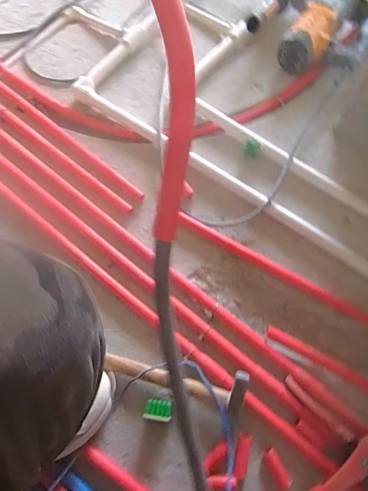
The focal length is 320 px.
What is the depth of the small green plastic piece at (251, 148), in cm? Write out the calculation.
Edge pixels: (251, 138), (251, 159)
True size ≈ 4.4 cm
Size in pixels = 159 - 138 = 21 px
Depth = focal length · true size / size in pixels = 320 · 4.4 / 21 = 67.0 cm
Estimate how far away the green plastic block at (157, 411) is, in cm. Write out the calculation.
Edge pixels: (143, 410), (172, 410)
True size ≈ 4.6 cm
Size in pixels = 172 - 143 = 29 px
Depth = focal length · true size / size in pixels = 320 · 4.6 / 29 = 50.8 cm
